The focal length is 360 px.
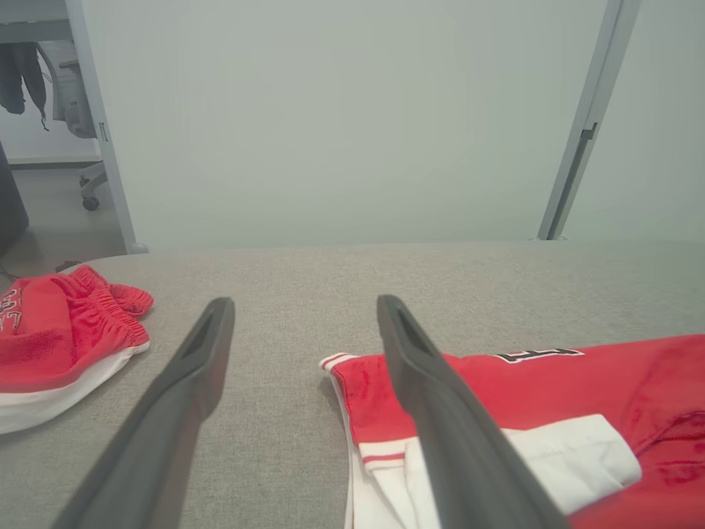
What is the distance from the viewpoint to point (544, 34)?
28.81 inches

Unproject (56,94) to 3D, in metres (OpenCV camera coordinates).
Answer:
(-1.415, -0.825, 1.579)

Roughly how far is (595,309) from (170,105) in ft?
2.503

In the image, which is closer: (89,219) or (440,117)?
(440,117)

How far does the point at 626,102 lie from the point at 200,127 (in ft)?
2.923

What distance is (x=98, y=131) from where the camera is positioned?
68.4 cm

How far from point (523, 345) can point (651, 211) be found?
876 millimetres

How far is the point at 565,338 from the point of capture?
1.139 ft

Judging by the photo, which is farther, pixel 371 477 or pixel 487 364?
pixel 487 364

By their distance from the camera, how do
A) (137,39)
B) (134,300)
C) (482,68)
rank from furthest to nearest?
(482,68) > (137,39) > (134,300)

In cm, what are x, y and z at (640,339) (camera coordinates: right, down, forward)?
(26.6, 7.0, 35.4)

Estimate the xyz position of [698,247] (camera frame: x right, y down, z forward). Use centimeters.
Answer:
(54.5, -2.6, 60.9)

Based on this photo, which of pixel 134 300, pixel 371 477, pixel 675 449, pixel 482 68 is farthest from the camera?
pixel 482 68

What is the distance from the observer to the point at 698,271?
19.74 inches

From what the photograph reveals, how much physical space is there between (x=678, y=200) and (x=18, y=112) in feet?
8.738

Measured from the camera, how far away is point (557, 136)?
830 millimetres

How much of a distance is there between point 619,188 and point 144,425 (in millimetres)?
1100

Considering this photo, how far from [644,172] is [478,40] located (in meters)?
0.519

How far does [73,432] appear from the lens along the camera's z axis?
22.5cm

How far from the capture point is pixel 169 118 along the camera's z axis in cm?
69.2

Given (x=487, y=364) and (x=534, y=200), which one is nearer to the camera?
(x=487, y=364)

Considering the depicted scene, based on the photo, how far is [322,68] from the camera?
69.7 cm

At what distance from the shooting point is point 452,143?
2.632ft
